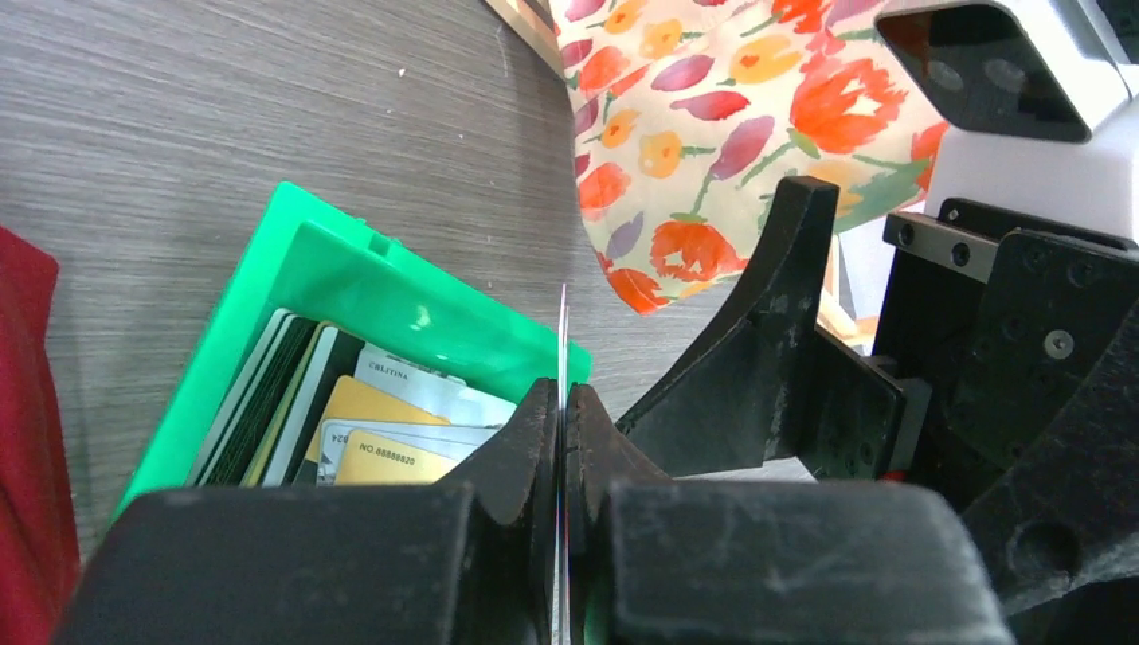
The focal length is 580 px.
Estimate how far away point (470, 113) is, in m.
0.34
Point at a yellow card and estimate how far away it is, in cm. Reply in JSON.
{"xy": [382, 460], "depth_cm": 23.2}
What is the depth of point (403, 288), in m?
0.21
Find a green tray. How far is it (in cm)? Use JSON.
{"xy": [321, 268], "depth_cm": 20.0}
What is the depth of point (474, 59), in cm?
35.3
